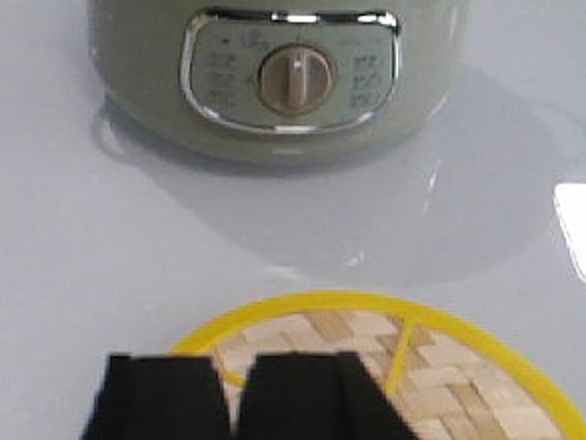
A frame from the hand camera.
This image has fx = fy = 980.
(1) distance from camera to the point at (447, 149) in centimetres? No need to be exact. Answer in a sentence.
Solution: As far as I can tell, the point at (447, 149) is 65 centimetres from the camera.
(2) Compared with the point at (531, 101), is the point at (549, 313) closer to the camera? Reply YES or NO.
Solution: YES.
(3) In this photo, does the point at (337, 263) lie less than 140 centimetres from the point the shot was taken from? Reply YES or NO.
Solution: YES.
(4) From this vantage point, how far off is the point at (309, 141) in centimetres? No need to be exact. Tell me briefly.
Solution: The point at (309, 141) sits 57 centimetres from the camera.
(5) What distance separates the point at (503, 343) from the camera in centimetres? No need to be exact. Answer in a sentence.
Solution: In this image, the depth of the point at (503, 343) is roughly 50 centimetres.
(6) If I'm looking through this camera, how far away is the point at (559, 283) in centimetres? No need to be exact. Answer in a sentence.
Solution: As far as I can tell, the point at (559, 283) is 57 centimetres from the camera.
